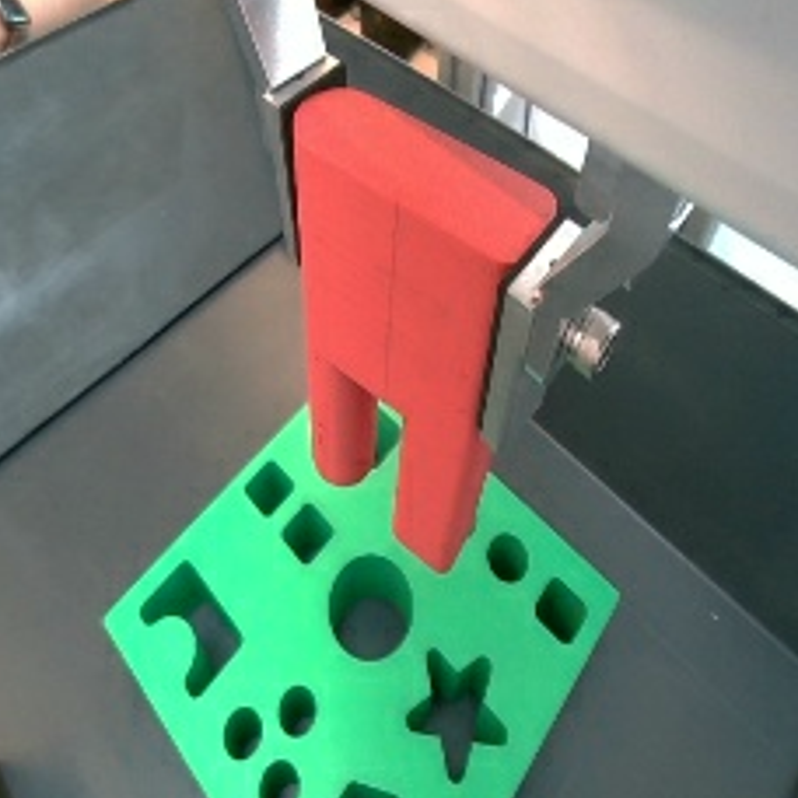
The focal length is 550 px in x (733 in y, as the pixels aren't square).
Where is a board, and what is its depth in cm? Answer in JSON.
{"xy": [271, 631], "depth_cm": 33.6}
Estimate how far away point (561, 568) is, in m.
0.353
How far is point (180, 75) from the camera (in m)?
0.525
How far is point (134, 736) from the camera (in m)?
0.356
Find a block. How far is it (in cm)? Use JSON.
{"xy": [393, 246], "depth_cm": 11.9}
